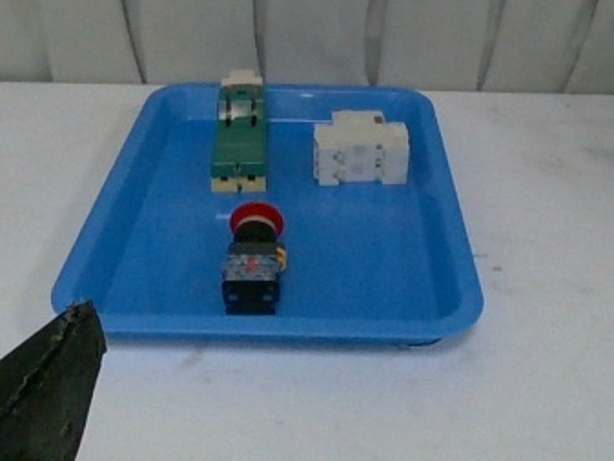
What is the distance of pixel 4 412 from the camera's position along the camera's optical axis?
79 mm

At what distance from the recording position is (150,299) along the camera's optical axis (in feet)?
1.609

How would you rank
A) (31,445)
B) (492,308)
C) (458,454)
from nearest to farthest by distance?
1. (31,445)
2. (458,454)
3. (492,308)

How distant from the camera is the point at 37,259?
20.49 inches

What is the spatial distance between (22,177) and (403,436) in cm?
38.7

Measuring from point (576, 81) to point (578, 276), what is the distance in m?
0.284

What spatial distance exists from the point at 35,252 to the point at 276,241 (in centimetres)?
17.6

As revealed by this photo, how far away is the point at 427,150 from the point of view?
1.988ft

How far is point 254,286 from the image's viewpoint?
0.464 m

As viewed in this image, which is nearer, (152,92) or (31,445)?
(31,445)

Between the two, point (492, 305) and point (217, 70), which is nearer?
point (492, 305)

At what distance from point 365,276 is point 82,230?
0.642ft

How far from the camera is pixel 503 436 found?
40.7cm

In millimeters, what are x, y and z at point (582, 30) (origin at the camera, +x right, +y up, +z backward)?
(268, 195, -688)

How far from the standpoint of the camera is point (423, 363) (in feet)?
1.469

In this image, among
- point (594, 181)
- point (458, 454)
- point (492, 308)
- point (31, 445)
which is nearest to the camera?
point (31, 445)

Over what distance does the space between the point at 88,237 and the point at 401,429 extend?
239 mm

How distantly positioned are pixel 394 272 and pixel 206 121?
11.05 inches

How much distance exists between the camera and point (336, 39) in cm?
68.1

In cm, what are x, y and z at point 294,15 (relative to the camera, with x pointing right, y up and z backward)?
(-1.2, 20.1, -66.7)

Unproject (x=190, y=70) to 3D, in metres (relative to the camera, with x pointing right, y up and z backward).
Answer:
(-0.116, 0.159, -0.713)

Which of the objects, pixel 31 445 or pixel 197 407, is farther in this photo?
pixel 197 407

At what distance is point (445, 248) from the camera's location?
502 millimetres
